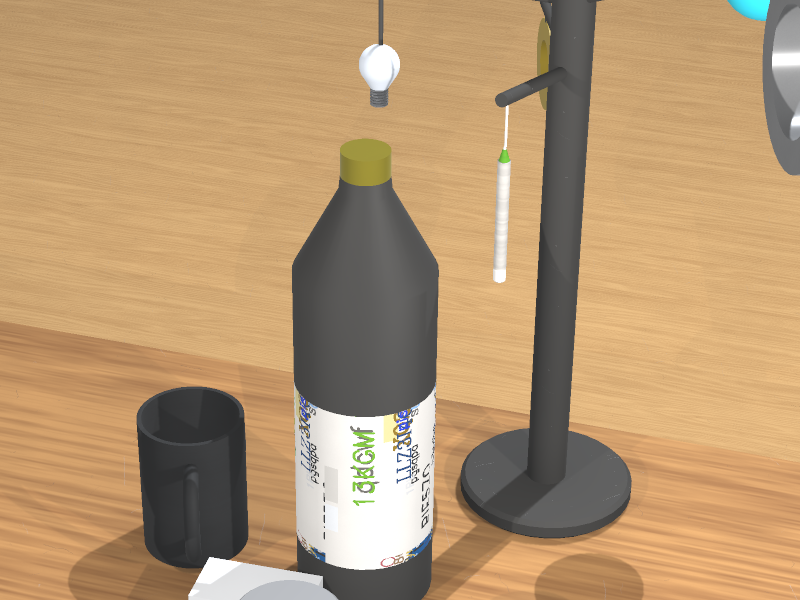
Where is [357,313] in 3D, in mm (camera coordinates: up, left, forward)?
(-8, 25, 1148)

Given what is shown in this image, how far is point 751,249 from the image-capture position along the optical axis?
9.910ft

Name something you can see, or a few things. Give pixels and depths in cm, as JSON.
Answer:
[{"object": "mug", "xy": [193, 475], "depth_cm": 125.0}, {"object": "pen", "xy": [501, 217], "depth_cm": 118.9}]

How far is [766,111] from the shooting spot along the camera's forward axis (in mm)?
1148

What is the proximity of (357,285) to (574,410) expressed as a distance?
4.975ft

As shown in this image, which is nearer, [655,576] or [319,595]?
[319,595]

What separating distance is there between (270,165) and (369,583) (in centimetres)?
205.1

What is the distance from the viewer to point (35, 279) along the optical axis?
291.6cm

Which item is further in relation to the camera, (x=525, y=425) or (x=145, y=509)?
(x=525, y=425)

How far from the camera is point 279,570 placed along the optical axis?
1.259 m

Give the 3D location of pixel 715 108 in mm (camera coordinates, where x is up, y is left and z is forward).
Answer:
(335, -552, 3462)

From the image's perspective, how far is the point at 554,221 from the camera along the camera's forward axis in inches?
49.81

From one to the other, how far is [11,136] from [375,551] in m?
2.235

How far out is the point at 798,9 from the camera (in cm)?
110.8

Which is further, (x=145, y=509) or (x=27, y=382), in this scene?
(x=27, y=382)

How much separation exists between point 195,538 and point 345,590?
0.100m

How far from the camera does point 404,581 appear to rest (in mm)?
1257

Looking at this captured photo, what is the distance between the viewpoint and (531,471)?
1369mm
